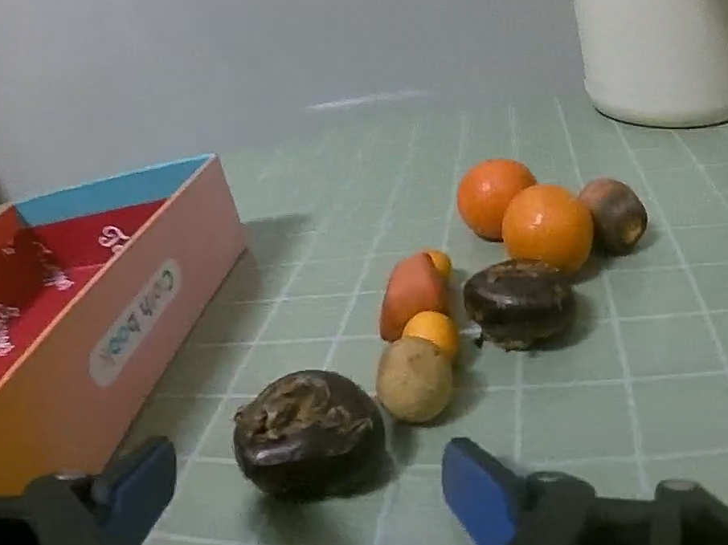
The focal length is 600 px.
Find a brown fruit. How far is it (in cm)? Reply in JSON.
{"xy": [621, 219], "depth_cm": 21.9}
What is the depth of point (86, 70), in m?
0.58
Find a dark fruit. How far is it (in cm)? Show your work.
Location: (308, 440)
Edge pixels: (233, 447), (383, 423)
Size in the image = √((383 - 233)² + (447 - 423)²) = 152 px
Physical size ≈ 4.4 cm
Depth = focal length × physical size / size in the image = 600 × 4.4 / 152 = 17.4 cm
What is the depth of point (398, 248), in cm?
29.1
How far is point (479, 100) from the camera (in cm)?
46.2
